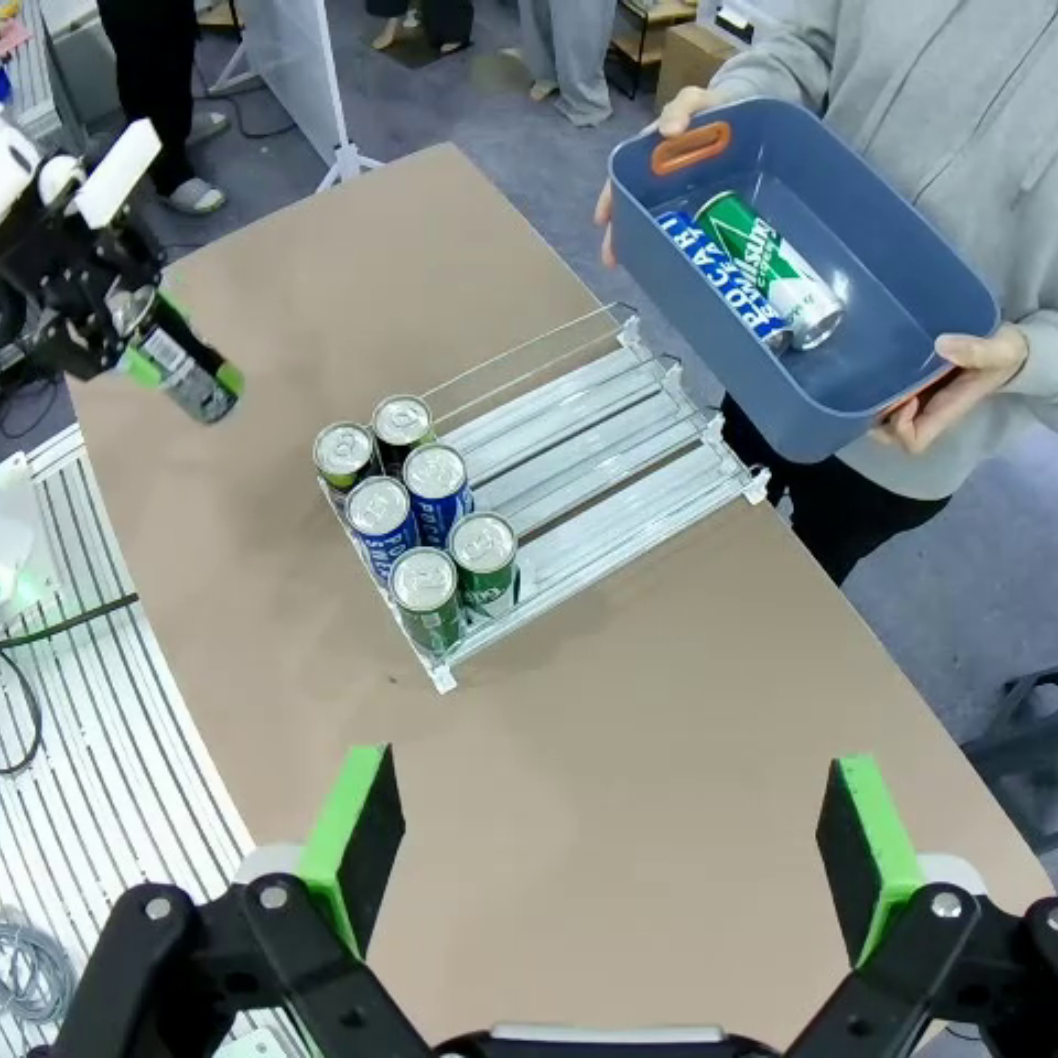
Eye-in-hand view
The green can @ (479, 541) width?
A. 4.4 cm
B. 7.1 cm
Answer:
A. 4.4 cm
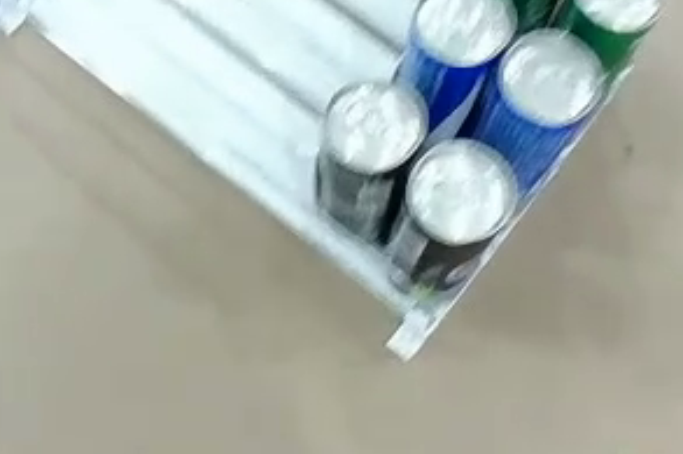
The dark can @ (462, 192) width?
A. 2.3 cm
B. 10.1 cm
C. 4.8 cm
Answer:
C. 4.8 cm
